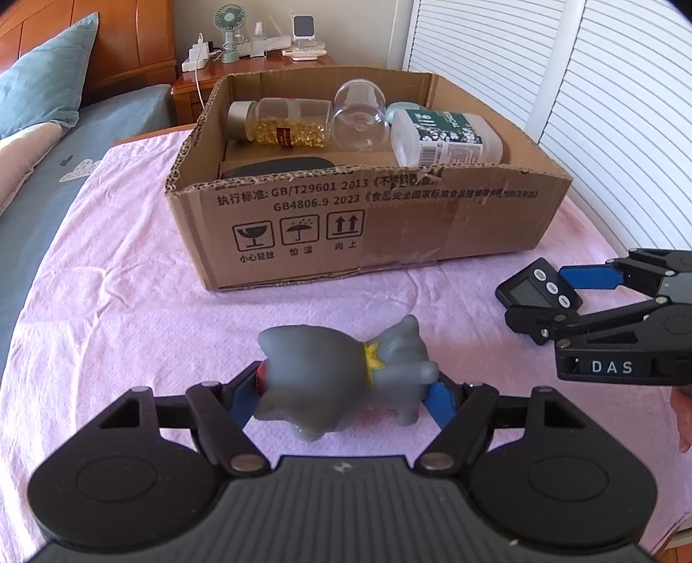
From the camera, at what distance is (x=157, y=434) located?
0.208 feet

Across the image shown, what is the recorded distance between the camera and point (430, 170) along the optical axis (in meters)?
0.150

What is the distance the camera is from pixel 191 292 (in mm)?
188

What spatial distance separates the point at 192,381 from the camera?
153mm

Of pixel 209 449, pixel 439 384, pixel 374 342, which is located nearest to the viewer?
pixel 209 449

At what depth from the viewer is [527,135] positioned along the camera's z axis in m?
0.208

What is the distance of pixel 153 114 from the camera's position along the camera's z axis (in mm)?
598

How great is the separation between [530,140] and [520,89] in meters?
0.548

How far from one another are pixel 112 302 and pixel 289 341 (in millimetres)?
143

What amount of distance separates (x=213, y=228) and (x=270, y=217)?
0.095ft

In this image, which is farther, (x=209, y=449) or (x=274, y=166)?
(x=274, y=166)

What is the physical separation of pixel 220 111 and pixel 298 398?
262mm

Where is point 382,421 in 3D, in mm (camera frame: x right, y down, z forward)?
(20, 65, 150)

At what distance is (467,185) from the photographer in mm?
161

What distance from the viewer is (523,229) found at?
0.202 m

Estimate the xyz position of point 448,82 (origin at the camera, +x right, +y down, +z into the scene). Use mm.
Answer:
(121, -236, 296)

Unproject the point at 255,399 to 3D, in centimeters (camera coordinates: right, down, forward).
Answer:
(-3.3, 4.1, 11.4)

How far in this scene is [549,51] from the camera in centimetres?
41.3

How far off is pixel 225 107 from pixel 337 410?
0.954 ft

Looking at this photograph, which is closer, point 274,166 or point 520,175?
point 520,175

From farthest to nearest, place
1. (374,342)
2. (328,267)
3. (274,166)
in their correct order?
(274,166) → (328,267) → (374,342)

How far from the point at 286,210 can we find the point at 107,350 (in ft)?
0.458
